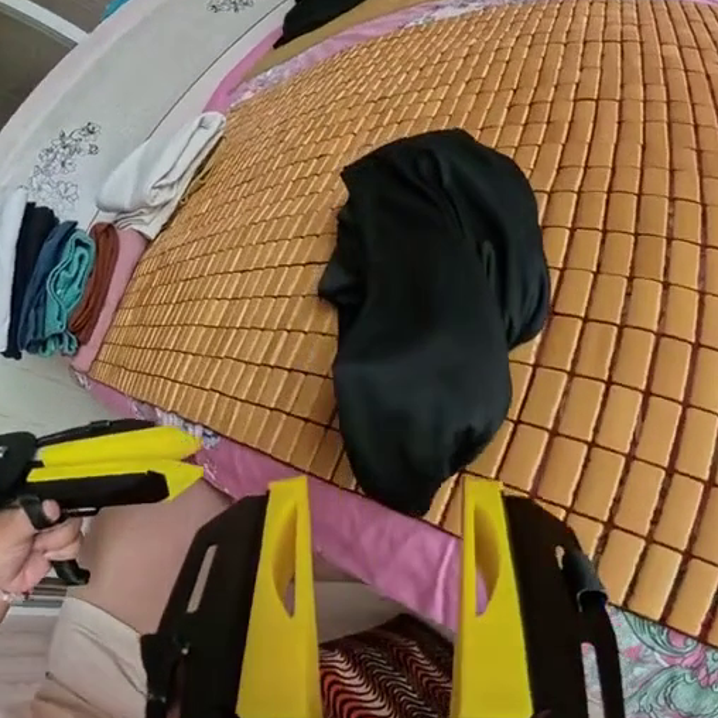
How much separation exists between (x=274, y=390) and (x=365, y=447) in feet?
0.461

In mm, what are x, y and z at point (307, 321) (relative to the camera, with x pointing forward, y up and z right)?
(337, 32, -43)

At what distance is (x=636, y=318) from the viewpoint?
0.188 meters

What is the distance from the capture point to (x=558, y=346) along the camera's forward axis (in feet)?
0.680

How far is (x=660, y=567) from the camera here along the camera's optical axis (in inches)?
5.06

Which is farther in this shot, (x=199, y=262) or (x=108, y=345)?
(x=108, y=345)

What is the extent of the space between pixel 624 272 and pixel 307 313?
0.240m

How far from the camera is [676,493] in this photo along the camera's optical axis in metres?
0.140

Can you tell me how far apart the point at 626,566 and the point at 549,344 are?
4.96 inches

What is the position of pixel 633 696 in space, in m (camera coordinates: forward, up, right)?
(0.114, -0.155, 0.139)

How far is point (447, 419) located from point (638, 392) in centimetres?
10.2

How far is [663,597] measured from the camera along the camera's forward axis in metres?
0.121

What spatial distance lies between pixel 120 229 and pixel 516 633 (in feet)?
2.882

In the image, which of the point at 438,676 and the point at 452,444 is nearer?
the point at 452,444

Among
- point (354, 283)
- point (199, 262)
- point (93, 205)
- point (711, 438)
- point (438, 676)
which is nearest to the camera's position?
point (711, 438)

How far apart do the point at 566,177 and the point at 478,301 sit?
0.147 m

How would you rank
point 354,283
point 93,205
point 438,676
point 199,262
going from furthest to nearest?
point 93,205 > point 199,262 > point 438,676 > point 354,283

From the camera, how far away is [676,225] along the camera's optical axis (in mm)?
198

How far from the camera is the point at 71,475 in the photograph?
0.602 ft

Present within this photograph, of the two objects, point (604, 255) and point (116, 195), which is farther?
point (116, 195)

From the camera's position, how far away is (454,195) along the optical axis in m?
0.241

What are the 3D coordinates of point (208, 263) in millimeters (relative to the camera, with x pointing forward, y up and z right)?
(504, 131, -193)

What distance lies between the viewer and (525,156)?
29.1 centimetres
